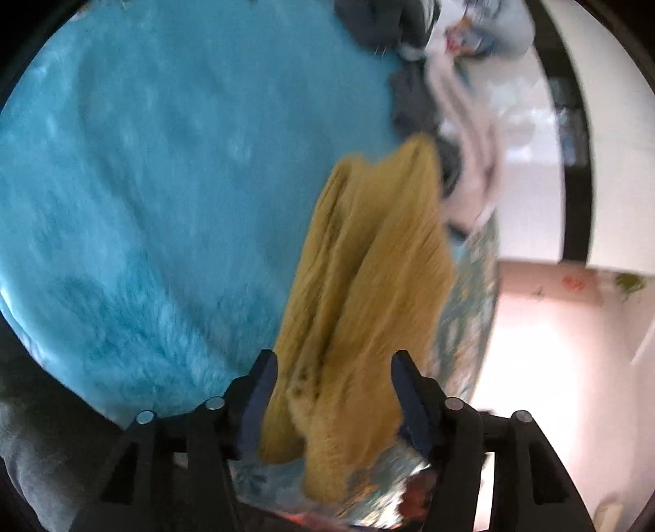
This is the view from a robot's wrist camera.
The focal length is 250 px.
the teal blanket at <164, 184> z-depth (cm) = 10.7
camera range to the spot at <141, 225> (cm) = 10.1
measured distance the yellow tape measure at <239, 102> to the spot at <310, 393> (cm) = not found
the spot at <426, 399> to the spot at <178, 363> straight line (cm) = 13.1
